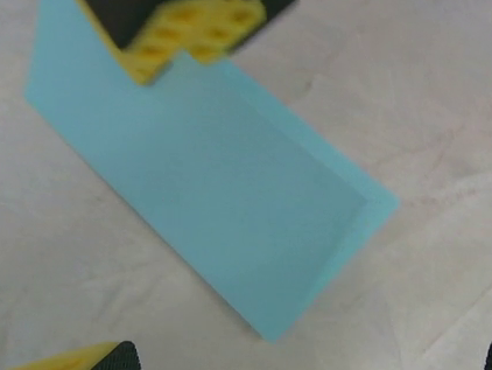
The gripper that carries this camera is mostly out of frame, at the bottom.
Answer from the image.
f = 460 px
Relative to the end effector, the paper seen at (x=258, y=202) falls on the left.
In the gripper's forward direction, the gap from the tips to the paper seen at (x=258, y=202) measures 8.1 cm.
